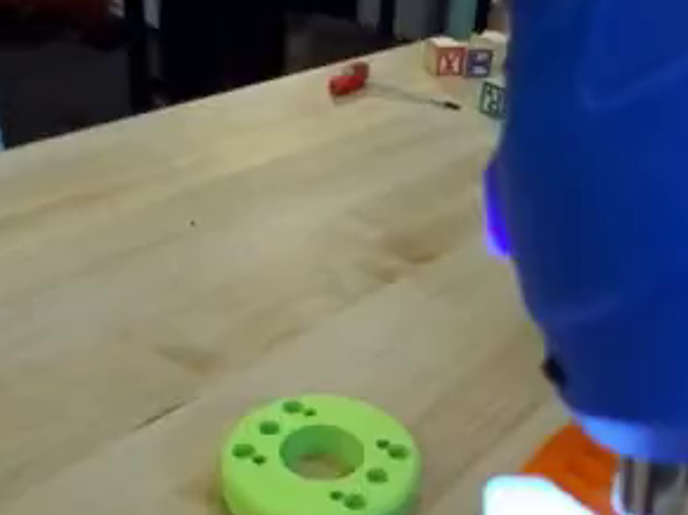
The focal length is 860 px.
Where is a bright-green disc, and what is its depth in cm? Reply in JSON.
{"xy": [320, 466], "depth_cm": 40.3}
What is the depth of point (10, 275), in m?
0.50
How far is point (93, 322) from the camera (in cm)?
47.8
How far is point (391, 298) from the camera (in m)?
0.54
